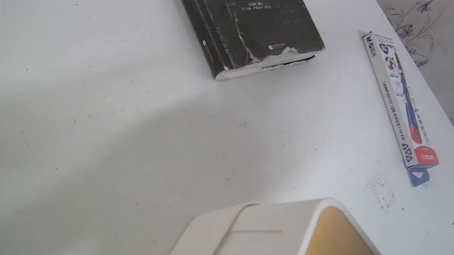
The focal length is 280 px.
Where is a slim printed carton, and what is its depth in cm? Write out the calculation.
Location: (402, 99)
Endpoints: (372, 32), (428, 179)
Apparent size = √((428 - 372)² + (179 - 32)²) = 157 px
True size ≈ 20.0 cm
Distance from the camera = focal length · true size / apparent size = 280 · 20.0 / 157 = 35.7 cm
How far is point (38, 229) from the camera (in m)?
0.160
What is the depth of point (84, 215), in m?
0.173
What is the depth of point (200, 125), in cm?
23.2
